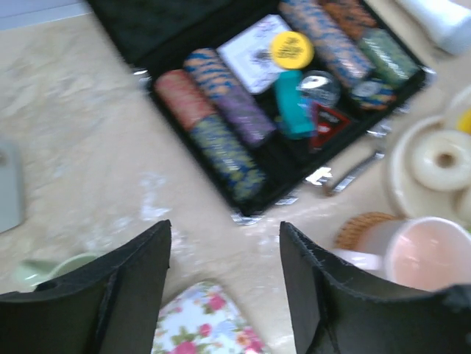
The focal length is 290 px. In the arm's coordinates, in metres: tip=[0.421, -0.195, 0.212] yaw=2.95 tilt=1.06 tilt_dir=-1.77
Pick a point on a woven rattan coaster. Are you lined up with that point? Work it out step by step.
Woven rattan coaster: pixel (352, 230)
Going straight down, the gripper lands at: (228, 236)
Error right in the picture ≈ 0.146 m
Error up in the picture ≈ 0.007 m
Picture right, in the arm's axes = (cos(yaw), sin(yaw)) = (cos(2.95), sin(2.95)) = (-0.982, 0.190)
Picture up, in the arm's axes = (-sin(yaw), cos(yaw)) = (-0.190, -0.982)
Move = error right · picture right + error up · picture up = 0.146 · (-0.982, 0.190) + 0.007 · (-0.190, -0.982) = (-0.145, 0.021) m
New position = tip + move = (0.421, -0.195) + (-0.145, 0.021) = (0.276, -0.174) m
Length of the move = √((-0.145)² + 0.021²) = 0.147 m
Lined up (within 0.02 m)? 0.147 ≥ 0.02, so no
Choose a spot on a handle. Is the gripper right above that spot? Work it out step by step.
Handle: pixel (363, 261)
Going straight down, the gripper lands at: (228, 236)
Error right in the picture ≈ 0.122 m
Error up in the picture ≈ -0.024 m
Picture right, in the arm's axes = (cos(yaw), sin(yaw)) = (cos(2.95), sin(2.95)) = (-0.982, 0.190)
Picture up, in the arm's axes = (-sin(yaw), cos(yaw)) = (-0.190, -0.982)
Move = error right · picture right + error up · picture up = 0.122 · (-0.982, 0.190) + (-0.024) · (-0.190, -0.982) = (-0.115, 0.047) m
New position = tip + move = (0.421, -0.195) + (-0.115, 0.047) = (0.306, -0.148) m
Length of the move = √((-0.115)² + 0.047²) = 0.124 m
Lined up (within 0.02 m)? 0.124 ≥ 0.02, so no
